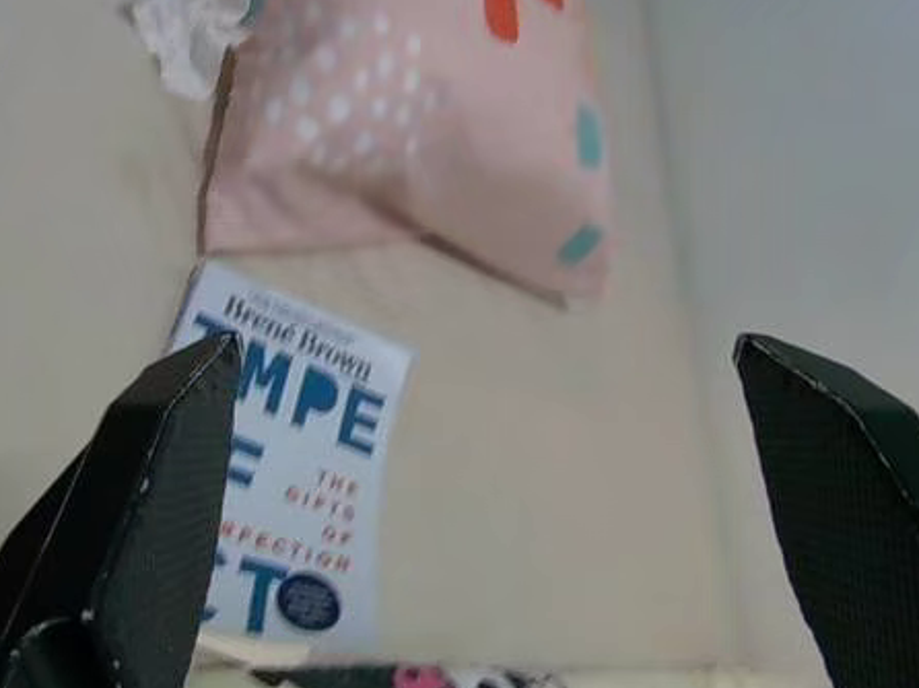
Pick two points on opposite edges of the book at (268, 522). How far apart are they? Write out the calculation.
Physical size ~ 20.8 cm
Edge pixels: (252, 660), (296, 300)
Size in the image = sqrt((296 - 252)**2 + (660 - 300)**2) = 363 px
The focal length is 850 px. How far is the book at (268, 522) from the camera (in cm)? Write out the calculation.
Distance = focal length * physical size / size in the image = 850 * 20.8 / 363 = 48.7 cm
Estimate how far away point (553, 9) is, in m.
0.684
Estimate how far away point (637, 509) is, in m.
0.833
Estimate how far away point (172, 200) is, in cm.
51.6
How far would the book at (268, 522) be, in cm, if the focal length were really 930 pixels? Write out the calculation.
Distance = focal length * physical size / size in the image = 930 * 20.8 / 363 = 53.3 cm
